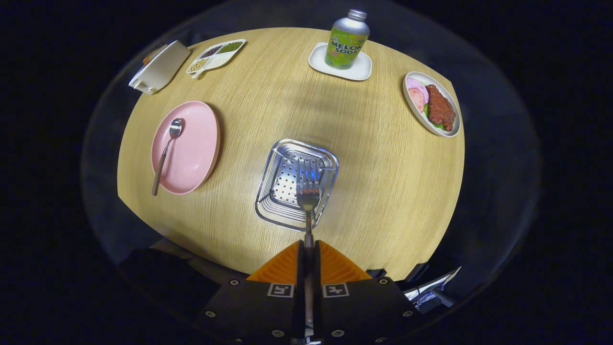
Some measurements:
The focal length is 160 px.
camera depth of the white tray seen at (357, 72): 0.24 m.
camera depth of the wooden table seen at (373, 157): 0.26 m.
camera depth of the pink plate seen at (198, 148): 0.24 m.
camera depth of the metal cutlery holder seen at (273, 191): 0.26 m.
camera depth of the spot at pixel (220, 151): 0.25 m.
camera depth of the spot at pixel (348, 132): 0.25 m.
